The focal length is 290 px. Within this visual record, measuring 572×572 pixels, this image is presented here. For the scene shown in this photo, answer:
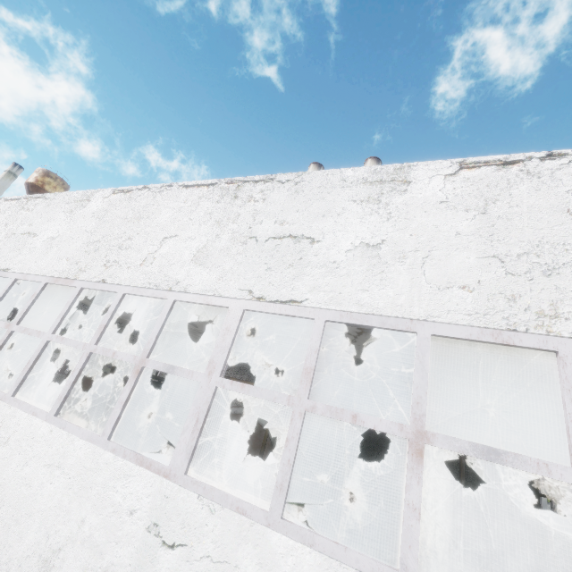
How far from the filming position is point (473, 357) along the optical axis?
8.92 metres

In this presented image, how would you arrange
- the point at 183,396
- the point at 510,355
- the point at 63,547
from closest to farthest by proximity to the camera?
the point at 63,547
the point at 510,355
the point at 183,396

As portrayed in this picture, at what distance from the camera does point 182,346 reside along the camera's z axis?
23.6 metres

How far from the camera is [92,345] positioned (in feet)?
16.7

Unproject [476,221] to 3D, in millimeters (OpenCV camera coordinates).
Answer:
(2578, -875, 3863)

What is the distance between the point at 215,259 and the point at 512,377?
412 inches

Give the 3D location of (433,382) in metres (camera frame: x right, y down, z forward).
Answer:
(6.60, 4.33, 12.76)

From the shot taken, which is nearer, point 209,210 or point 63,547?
point 63,547

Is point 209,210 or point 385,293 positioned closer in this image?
point 385,293

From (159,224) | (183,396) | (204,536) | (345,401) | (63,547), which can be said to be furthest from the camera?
(345,401)

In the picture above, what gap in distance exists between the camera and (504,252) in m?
3.54

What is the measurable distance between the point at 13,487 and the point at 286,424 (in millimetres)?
8997

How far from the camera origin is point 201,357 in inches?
1016

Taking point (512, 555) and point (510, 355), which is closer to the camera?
point (510, 355)

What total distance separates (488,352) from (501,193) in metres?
6.07

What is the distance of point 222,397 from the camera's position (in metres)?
23.3

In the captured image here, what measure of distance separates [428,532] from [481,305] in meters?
8.71

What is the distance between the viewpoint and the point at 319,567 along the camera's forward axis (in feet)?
8.71

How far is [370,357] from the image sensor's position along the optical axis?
11.8m

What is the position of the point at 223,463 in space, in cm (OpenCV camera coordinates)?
(-208, 595, 959)

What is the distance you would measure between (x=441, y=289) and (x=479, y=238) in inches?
35.6

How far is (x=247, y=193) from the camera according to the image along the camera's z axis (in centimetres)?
576

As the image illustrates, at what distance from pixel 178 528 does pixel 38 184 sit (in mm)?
91591
